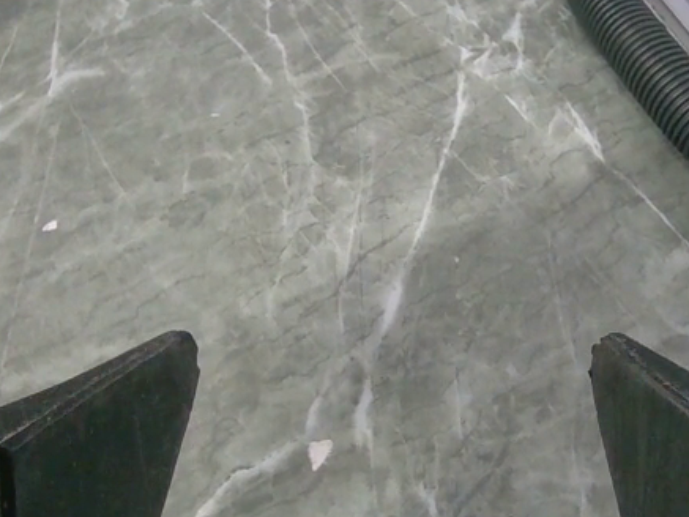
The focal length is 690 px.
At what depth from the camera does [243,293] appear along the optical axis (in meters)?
0.244

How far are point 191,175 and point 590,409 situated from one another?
170mm

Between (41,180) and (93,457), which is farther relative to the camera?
(41,180)

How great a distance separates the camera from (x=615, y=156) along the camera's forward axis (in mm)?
261

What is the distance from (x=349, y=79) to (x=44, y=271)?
0.459 ft

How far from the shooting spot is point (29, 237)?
264 mm

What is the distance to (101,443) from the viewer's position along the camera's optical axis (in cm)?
11.1

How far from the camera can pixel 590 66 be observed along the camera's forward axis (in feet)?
0.939

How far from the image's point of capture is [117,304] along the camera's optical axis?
0.246m

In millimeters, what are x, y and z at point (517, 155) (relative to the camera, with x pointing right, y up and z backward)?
(69, 41, -265)

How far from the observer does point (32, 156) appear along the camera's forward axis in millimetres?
284

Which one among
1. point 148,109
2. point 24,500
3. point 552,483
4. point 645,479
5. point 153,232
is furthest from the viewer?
point 148,109

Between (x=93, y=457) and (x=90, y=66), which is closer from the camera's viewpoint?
(x=93, y=457)

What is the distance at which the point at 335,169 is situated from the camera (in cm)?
26.9

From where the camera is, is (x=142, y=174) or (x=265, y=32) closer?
(x=142, y=174)

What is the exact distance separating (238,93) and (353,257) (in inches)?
3.74

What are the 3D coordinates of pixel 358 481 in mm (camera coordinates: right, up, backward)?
(5, -68, -207)

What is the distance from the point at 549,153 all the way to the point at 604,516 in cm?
13.7

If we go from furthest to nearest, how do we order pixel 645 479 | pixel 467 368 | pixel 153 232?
pixel 153 232, pixel 467 368, pixel 645 479

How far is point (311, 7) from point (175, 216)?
0.403 feet

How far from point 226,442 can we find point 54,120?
15.9 centimetres

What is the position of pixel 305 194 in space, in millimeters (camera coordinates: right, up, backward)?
(-14, 24, -263)

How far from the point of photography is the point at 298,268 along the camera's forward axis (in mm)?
247
